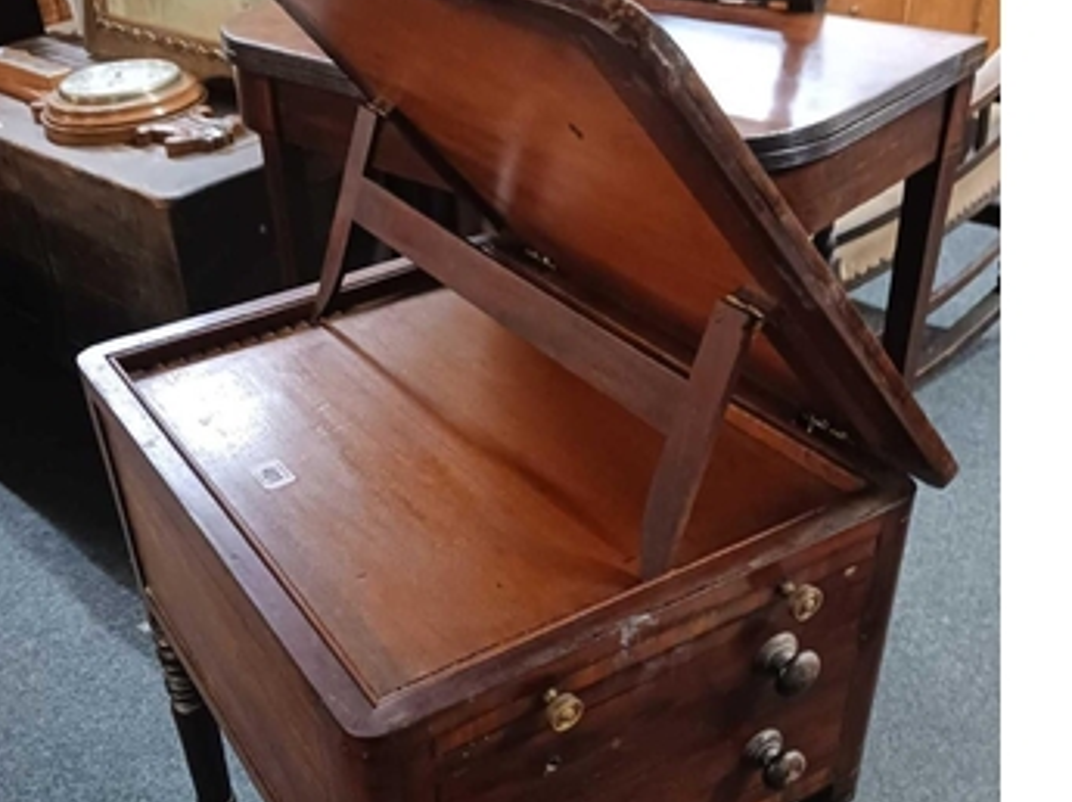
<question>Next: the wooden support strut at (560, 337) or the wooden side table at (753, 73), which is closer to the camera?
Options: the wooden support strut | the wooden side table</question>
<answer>the wooden support strut</answer>
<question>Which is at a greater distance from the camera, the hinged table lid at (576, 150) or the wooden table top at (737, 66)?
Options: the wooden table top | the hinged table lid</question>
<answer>the wooden table top</answer>
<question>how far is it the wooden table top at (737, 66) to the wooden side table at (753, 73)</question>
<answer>2.5 centimetres.</answer>
